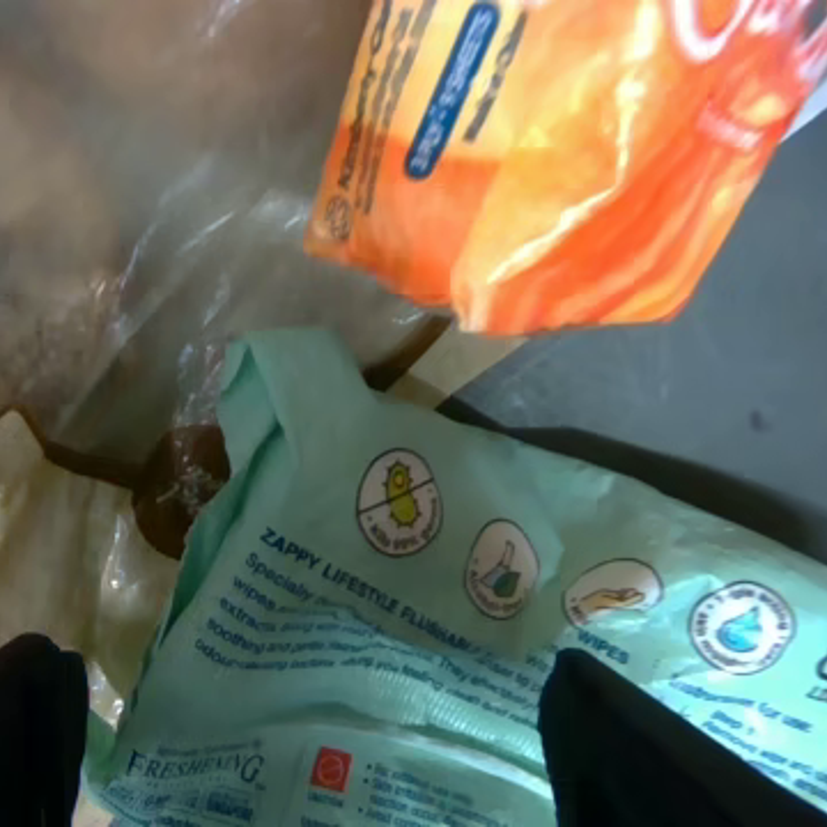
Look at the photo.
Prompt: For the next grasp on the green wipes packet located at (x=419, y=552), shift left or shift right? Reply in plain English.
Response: The answer is right.

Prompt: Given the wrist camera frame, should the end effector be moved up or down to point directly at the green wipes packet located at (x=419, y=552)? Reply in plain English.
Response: Up, in the image.

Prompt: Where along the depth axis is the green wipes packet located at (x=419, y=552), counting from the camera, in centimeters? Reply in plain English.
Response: It's 8.4 cm away.

